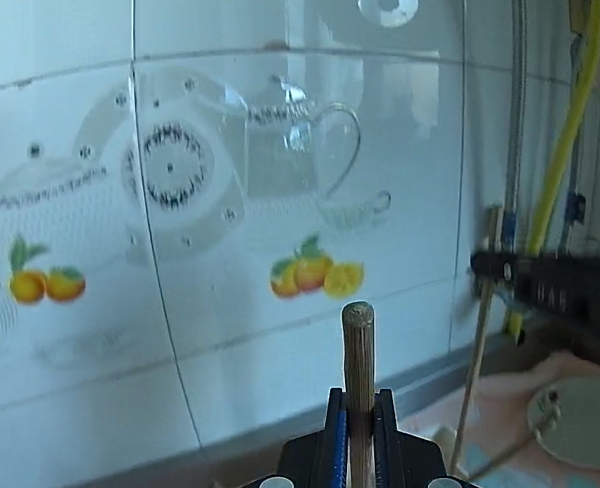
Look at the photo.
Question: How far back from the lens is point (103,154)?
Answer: Roughly 11.9in from the viewpoint.

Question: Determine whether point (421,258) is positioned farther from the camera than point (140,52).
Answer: yes

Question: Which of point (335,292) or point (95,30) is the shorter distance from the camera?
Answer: Point (95,30) is closer to the camera.

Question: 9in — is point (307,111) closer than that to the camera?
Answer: no

